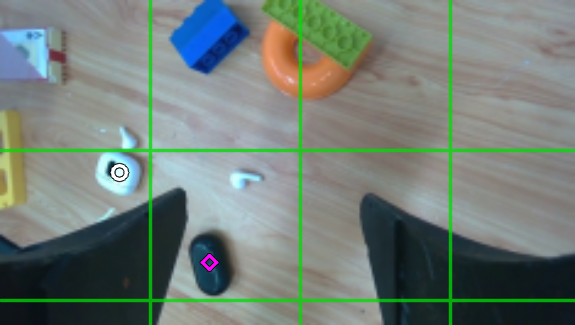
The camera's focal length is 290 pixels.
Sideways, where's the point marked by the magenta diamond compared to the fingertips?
7.1cm to the left to line up with the point marked by the magenta diamond.

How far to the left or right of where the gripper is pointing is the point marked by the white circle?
Approximately 18.0cm to the left.

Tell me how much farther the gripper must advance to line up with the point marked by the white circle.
Close to 11.5cm.

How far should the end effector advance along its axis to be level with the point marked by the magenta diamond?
2.8cm along the approach axis.

